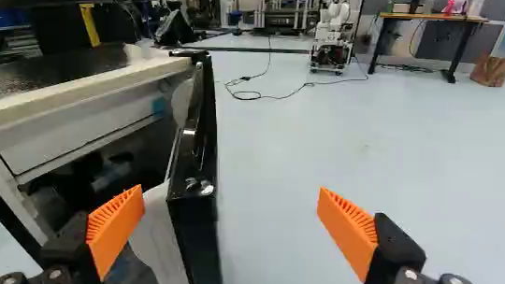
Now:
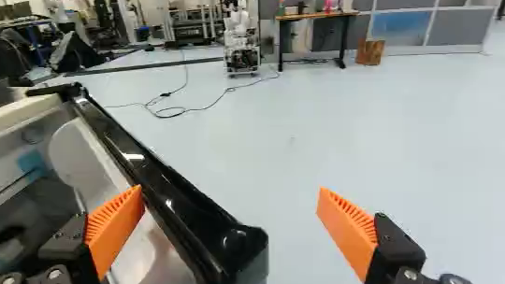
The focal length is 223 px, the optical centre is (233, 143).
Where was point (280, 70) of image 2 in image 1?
[370, 73]
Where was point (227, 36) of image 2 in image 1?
[319, 29]
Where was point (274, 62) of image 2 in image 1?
[366, 63]
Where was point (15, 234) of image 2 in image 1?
[127, 159]
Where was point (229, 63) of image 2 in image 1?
[314, 58]
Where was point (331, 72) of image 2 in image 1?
[435, 85]
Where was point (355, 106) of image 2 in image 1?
[456, 128]
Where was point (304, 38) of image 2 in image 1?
[409, 41]
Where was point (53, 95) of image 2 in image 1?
[186, 58]
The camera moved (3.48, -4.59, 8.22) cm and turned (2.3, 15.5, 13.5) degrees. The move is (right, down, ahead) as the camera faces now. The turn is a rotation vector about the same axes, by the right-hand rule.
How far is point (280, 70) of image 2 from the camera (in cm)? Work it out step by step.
In image 1: (370, 73)
Lens distortion: small
With the camera's turn undone = (370, 73) rotated by (-2.3, -15.5, -13.5) degrees = (281, 70)
Parallax in x = 281 − 280 = 1 px, too small to triangulate
Estimated depth ≈ 349.9 cm
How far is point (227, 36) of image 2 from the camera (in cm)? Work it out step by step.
In image 1: (319, 29)
Lens distortion: small
With the camera's turn undone = (319, 29) rotated by (-2.3, -15.5, -13.5) degrees = (229, 36)
Parallax in x = 229 − 227 = 2 px, too small to triangulate
Estimated depth ≈ 299.0 cm
